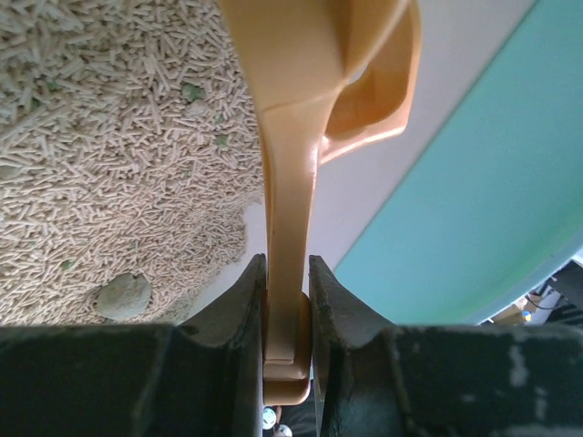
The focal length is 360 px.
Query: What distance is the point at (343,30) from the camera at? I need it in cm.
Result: 6.3 cm
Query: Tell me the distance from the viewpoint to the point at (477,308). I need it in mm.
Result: 156 mm
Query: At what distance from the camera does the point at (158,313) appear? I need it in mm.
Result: 261 mm
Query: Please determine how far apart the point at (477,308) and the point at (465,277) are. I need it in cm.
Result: 1.4 cm
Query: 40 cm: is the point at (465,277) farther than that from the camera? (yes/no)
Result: No
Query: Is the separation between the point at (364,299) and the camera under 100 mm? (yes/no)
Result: No
